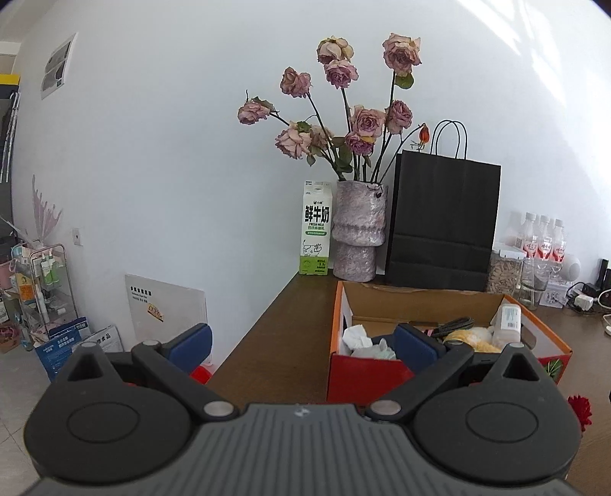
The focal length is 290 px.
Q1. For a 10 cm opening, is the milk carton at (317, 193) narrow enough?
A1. Yep.

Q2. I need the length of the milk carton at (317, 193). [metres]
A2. 0.233 m.

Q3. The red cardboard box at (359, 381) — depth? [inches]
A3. 10.7 in.

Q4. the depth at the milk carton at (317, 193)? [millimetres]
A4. 685 mm.

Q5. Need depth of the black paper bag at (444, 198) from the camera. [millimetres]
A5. 603 mm.

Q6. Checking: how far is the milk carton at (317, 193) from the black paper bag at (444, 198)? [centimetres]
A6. 30.8 cm.

